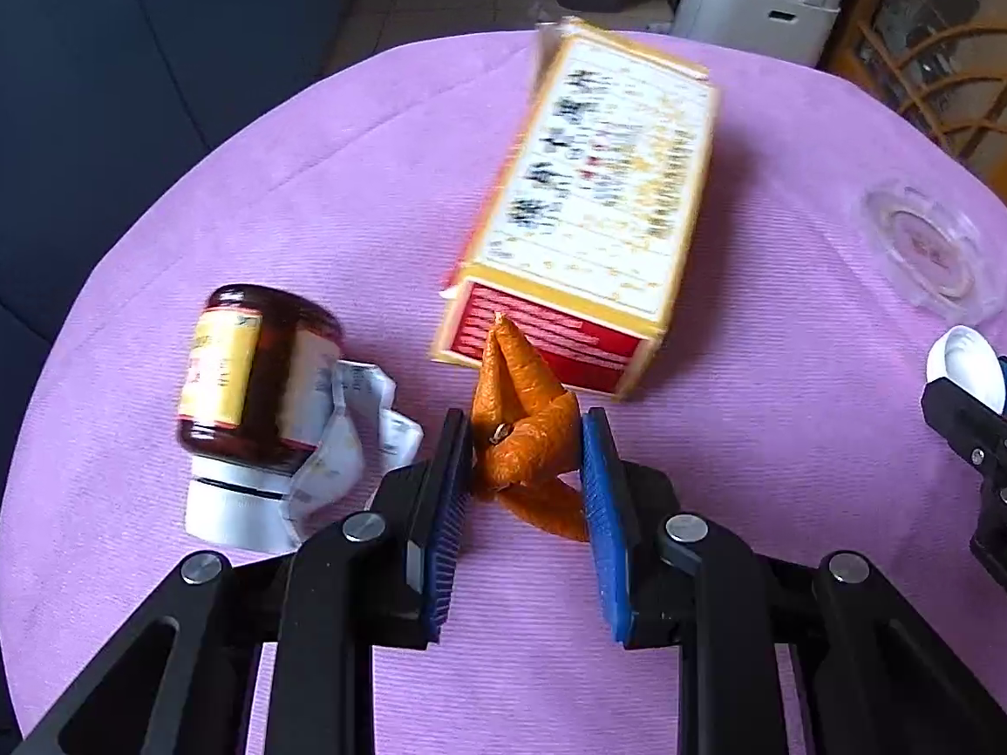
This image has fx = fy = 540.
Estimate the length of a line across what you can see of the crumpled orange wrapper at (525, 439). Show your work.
Real span ≈ 4.7 cm
Opposite edges: (519, 328), (530, 525)
Apparent span = √((530 - 519)² + (525 - 328)²) = 197 px
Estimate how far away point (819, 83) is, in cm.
24.8
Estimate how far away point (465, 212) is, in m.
0.194
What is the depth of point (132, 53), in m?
0.423
